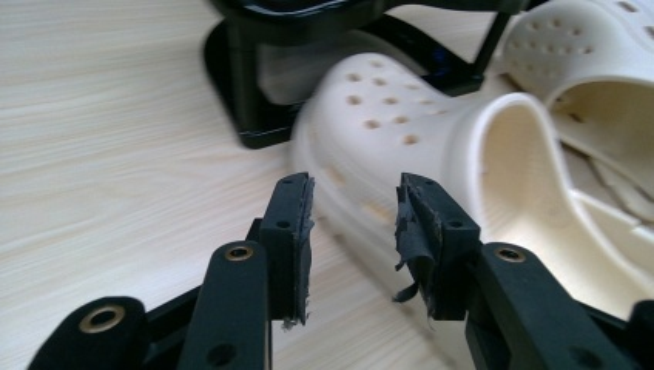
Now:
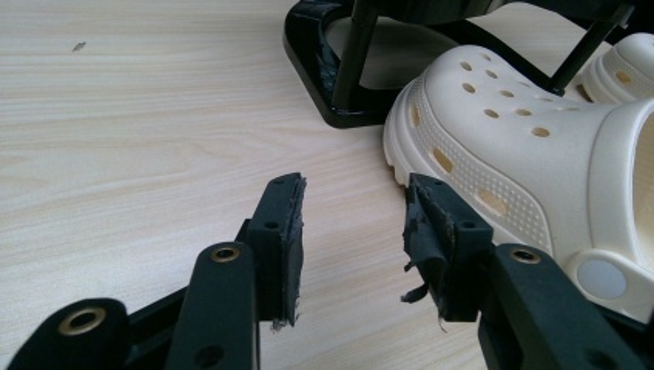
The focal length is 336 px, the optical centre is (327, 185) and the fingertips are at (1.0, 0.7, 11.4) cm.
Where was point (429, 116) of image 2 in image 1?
[319, 133]
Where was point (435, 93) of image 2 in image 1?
[323, 109]
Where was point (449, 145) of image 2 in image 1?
[337, 160]
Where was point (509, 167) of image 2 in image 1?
[384, 177]
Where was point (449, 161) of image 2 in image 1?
[339, 174]
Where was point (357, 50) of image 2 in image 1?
[242, 75]
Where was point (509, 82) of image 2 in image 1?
[395, 88]
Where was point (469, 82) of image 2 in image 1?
[354, 94]
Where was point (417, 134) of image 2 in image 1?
[314, 151]
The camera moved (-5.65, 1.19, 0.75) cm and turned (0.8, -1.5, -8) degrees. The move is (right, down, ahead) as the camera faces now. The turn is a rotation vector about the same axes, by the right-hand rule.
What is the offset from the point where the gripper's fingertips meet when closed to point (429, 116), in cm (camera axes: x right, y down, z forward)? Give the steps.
Match in image 1: (319, 133)
Lens distortion: small
With the camera's turn undone = (319, 133) rotated by (-0.8, 1.5, 8) degrees = (335, 138)
Parallax in x = 335 − 429 = -94 px
Pixels from centre = 335 − 327 = 8 px
Depth = (focal length × move right − pixels from centre × move ahead) / parallax = (336 × (-5.65) − 8 × 0.75) / (-94) = (-1898.4 − 6) / (-94) = -1904.4 / (-94) = 20.3 cm
Right of the camera = (x − centre x) × depth / focal length = (429 − 327) × 20.3 / 336 = 6.2 cm
Down from the camera = (y − centre y) × depth / focal length = (116 − 185) × 20.3 / 336 = -4.2 cm
Offset = (right, down, depth) − fingertips = (6.2, -4.2, 20.3) − (1.0, 0.7, 11.4) = (5.2, -4.9, 8.9) cm
Is that point where the fingertips would close? no
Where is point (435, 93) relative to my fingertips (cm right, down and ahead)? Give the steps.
Match in image 1: (323, 109)
Lens distortion: small
With the camera's turn undone = (323, 109) rotated by (-0.8, 1.5, 8) degrees = (342, 115)
Parallax in x = 342 − 435 = -93 px
Pixels from centre = 342 − 327 = 15 px
Depth = (focal length × move right − pixels from centre × move ahead) / parallax = (336 × (-5.65) − 15 × 0.75) / (-93) = (-1898.4 − 11.25) / (-93) = -1909.65 / (-93) = 20.5 cm
Right of the camera = (x − centre x) × depth / focal length = (435 − 327) × 20.5 / 336 = 6.6 cm
Down from the camera = (y − centre y) × depth / focal length = (93 − 185) × 20.5 / 336 = -5.6 cm
Offset = (right, down, depth) − fingertips = (6.6, -5.6, 20.5) − (1.0, 0.7, 11.4) = (5.6, -6.3, 9.1) cm
Is that point where the fingertips would close? no
